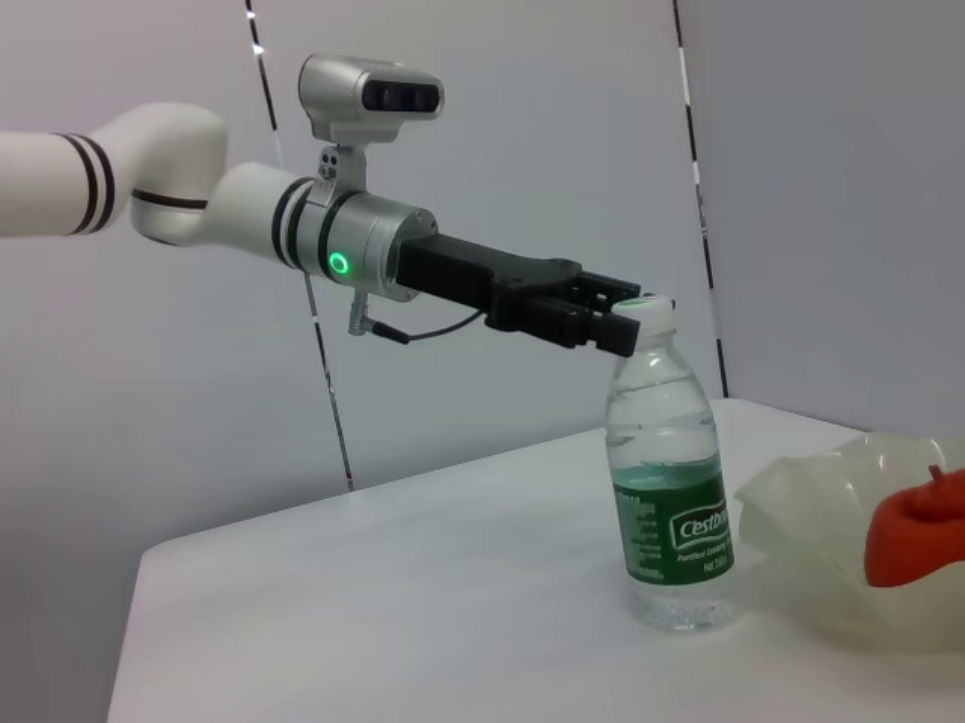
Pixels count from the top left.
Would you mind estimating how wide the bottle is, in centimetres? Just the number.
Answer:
5.7
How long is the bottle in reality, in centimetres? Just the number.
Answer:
18.1
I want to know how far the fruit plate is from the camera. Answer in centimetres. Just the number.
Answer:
55.4
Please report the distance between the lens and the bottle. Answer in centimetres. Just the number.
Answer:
48.5
